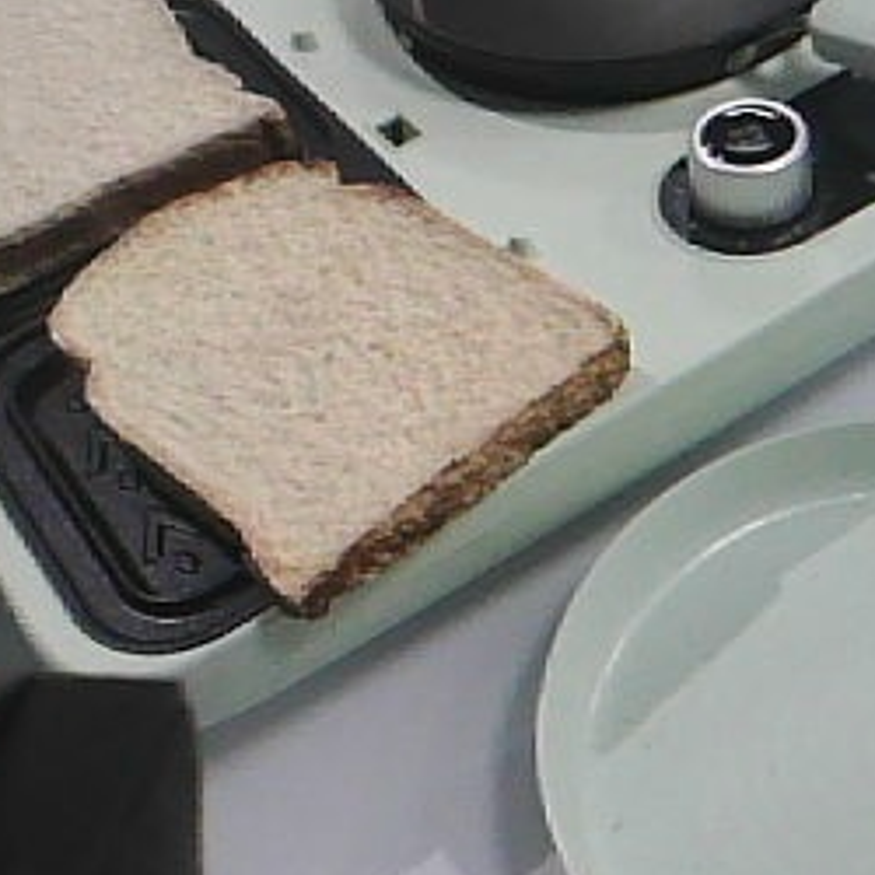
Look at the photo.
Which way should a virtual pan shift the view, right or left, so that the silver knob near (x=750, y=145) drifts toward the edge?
left

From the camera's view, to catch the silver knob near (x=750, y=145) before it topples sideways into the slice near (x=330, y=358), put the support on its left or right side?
left

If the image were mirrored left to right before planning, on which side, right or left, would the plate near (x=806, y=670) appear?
left

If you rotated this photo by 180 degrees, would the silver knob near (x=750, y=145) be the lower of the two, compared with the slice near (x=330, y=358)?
yes

